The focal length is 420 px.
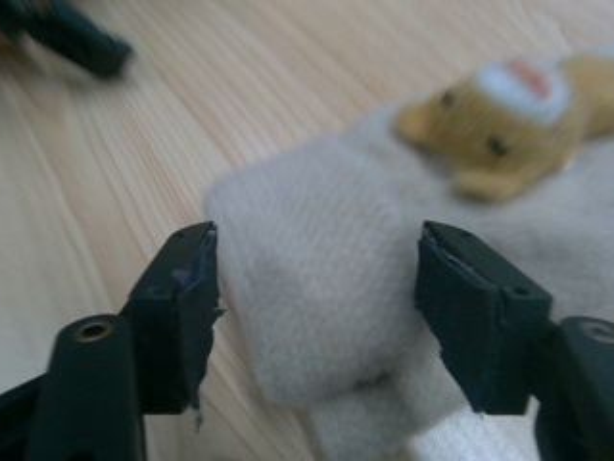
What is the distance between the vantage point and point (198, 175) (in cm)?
17.8

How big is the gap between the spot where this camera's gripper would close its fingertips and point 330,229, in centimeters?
1.8

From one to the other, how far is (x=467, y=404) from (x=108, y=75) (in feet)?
0.67

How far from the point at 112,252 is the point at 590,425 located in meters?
0.15

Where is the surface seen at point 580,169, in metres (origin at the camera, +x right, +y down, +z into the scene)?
(0.087, -0.019, 0.137)

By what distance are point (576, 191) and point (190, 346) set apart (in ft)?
0.38

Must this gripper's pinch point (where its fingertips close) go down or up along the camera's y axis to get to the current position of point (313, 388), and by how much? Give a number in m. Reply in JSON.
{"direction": "down", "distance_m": 0.033}

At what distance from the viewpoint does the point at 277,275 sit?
4.76 inches

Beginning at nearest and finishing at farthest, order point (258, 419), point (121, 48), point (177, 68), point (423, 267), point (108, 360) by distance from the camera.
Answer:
point (108, 360) < point (423, 267) < point (258, 419) < point (121, 48) < point (177, 68)

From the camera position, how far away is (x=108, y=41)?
187 mm

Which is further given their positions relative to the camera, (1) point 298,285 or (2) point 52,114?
(2) point 52,114

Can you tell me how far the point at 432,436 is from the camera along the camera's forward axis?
107 millimetres

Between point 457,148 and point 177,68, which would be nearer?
point 457,148

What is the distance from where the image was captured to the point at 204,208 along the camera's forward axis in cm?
16.0

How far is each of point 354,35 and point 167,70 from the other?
98 mm

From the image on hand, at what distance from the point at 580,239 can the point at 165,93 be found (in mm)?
182

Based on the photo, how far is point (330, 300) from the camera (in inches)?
4.30

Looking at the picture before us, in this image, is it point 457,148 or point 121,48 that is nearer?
point 457,148

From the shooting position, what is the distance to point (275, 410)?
0.428 feet

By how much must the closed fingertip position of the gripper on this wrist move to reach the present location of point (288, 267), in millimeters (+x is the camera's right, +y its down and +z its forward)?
(-8, 4, 9)

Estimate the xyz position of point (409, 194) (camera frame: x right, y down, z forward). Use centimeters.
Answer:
(3.3, -1.2, 13.8)

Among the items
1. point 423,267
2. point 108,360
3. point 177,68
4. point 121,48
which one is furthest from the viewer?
point 177,68

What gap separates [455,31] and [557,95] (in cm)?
9.8

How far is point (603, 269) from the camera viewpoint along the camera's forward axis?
0.11m

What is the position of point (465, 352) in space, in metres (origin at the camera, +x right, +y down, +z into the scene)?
(0.030, 0.023, 0.080)

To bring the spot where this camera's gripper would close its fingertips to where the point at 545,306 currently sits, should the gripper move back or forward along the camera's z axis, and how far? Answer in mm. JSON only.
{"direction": "back", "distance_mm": 43}

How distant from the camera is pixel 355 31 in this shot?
21.9 centimetres
